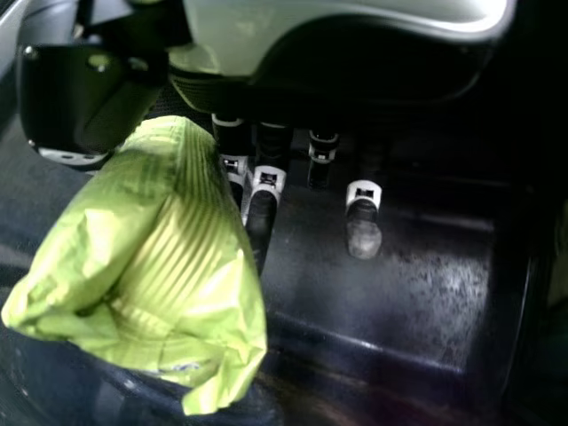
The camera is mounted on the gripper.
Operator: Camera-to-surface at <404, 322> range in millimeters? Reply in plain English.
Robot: The depth is 270 millimetres.
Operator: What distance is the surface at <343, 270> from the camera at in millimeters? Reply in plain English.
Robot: I'd say 313 millimetres.
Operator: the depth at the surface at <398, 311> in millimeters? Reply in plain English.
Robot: It's about 276 millimetres away.
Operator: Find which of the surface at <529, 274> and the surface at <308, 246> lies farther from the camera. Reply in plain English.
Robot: It's the surface at <308, 246>.
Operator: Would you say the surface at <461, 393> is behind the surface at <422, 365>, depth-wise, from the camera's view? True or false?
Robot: False.
